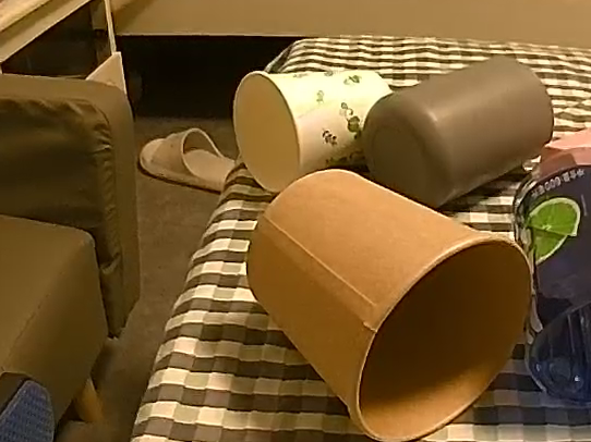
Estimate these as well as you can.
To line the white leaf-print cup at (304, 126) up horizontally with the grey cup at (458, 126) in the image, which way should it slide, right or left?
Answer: right
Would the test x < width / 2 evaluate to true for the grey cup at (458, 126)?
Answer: no
